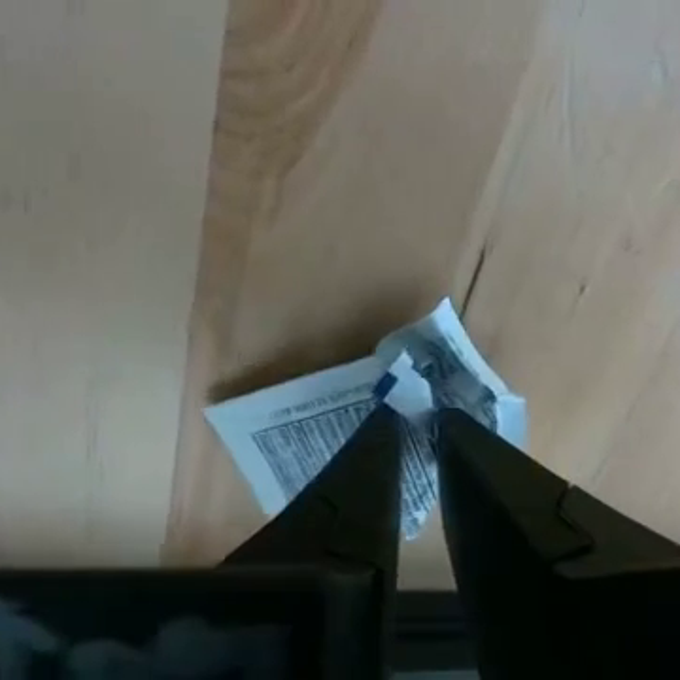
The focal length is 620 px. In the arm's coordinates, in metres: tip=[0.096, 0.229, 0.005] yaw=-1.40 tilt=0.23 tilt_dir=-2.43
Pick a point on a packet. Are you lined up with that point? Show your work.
Packet: pixel (282, 433)
Where the gripper would land: (419, 391)
Gap right in the picture ≈ -0.027 m
Gap up in the picture ≈ -0.005 m
Picture right, in the arm's axes = (cos(yaw), sin(yaw)) = (cos(-1.40), sin(-1.40)) = (0.170, -0.985)
Picture up, in the arm's axes = (-sin(yaw), cos(yaw)) = (0.985, 0.170)
Move = gap right * picture right + gap up * picture up = -0.027 * (0.170, -0.985) + (-0.005) * (0.985, 0.170) = (-0.010, 0.026) m
Goal = tip + move = (0.096, 0.229) + (-0.010, 0.026) = (0.086, 0.255) m
Length of the move = sqrt((-0.010)^2 + 0.026^2) = 0.028 m
Lined up (within 0.02 m)? 0.028 >= 0.02, so no
